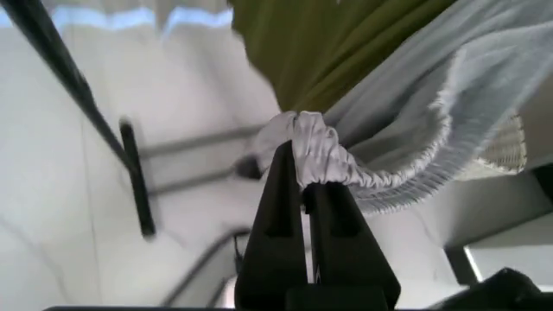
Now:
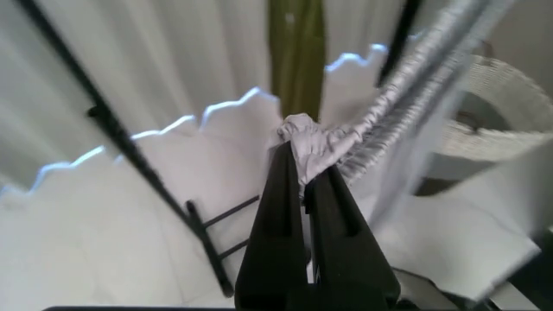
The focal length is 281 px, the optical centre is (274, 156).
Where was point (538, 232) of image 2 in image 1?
[451, 245]
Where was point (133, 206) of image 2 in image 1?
[52, 107]
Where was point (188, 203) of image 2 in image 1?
[124, 126]
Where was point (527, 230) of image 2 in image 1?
[444, 241]
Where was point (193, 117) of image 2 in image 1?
[153, 21]
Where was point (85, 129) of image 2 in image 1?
out of view
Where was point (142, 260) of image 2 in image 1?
[50, 175]
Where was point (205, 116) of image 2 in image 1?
[169, 24]
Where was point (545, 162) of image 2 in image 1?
[479, 187]
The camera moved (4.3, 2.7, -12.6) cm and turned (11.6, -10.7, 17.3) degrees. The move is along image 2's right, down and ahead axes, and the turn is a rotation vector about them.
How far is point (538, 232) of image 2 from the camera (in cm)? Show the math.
Match in image 1: (451, 245)
Lens distortion: small
Corrected for the turn = (451, 245) rotated by (-11.6, 10.7, -17.3) degrees = (588, 251)
Shift in x = 588 - 538 = 50 px
Pixels from centre = 588 - 274 = 314 px
Depth = (focal length × move right - pixels from centre × move ahead) / shift = (281 × 4.3 - 314 × (-12.6)) / 50 = (1208.3 - (-3956.4)) / 50 = 5164.7 / 50 = 103.3 cm
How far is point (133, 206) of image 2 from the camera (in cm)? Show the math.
Match in image 1: (52, 107)
Lens distortion: small
Corrected for the turn = (52, 107) rotated by (-11.6, 10.7, -17.3) degrees = (129, 219)
Shift in y = 219 - 206 = 13 px
Pixels from centre = 219 - 156 = 63 px
Depth = (focal length × move down - pixels from centre × move ahead) / shift = (281 × 2.7 - 63 × (-12.6)) / 13 = (758.7 - (-793.8)) / 13 = 1552.5 / 13 = 119.4 cm
